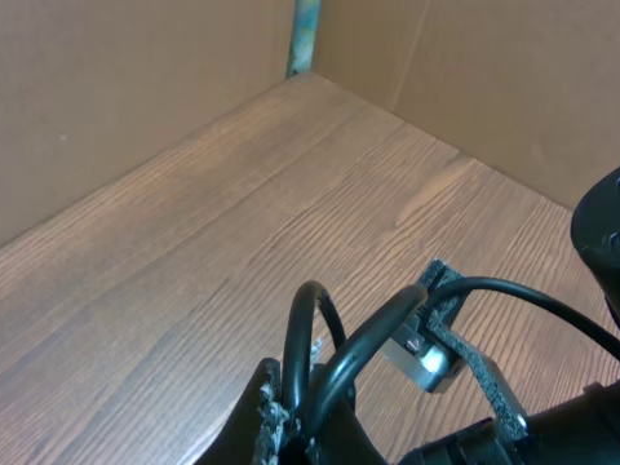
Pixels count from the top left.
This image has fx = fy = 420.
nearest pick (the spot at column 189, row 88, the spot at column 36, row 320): the spot at column 36, row 320
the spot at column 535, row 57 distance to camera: 64.2 cm
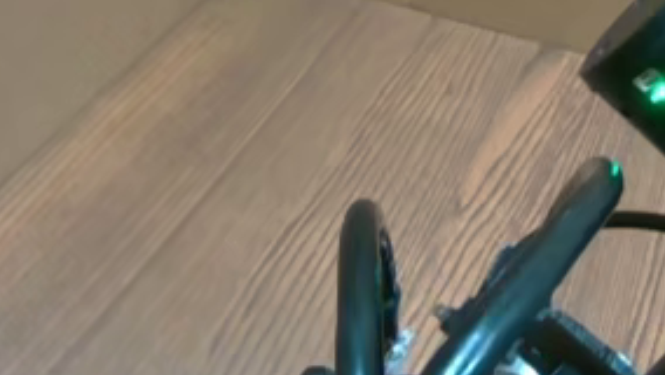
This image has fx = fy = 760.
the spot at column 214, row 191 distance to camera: 68.3 cm
